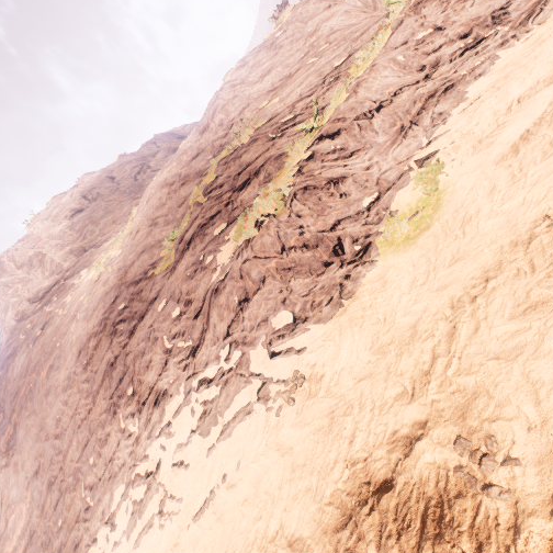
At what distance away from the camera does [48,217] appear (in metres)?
34.1

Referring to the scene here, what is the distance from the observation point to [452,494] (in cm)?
211

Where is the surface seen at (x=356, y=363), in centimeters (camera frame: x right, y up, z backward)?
(99, -106, -438)

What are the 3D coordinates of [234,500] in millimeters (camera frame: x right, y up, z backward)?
(-535, -2896, -4868)

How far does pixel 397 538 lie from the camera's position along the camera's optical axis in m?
2.31

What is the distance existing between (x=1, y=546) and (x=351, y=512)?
22.7 m

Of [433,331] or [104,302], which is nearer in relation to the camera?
[433,331]

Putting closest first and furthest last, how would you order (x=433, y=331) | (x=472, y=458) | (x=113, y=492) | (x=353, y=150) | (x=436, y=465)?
(x=472, y=458) → (x=436, y=465) → (x=433, y=331) → (x=353, y=150) → (x=113, y=492)

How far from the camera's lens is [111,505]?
941cm

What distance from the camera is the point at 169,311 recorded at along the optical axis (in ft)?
33.8

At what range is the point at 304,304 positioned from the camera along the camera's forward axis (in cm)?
605

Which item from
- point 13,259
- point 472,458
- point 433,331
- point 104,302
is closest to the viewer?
point 472,458

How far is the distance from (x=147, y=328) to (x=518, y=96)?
10.6 m

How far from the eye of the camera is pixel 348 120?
7139 mm

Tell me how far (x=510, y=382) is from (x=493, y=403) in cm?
17

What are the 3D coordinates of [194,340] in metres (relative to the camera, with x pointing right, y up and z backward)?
(-1.91, -1.48, -8.59)

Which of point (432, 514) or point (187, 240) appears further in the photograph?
point (187, 240)

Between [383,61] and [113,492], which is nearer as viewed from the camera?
[383,61]

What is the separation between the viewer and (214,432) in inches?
245

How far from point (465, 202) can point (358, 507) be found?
356 centimetres

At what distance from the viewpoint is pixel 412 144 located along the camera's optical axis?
6057 mm

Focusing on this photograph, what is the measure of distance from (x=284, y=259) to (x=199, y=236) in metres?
4.74

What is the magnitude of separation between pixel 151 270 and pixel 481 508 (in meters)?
12.9
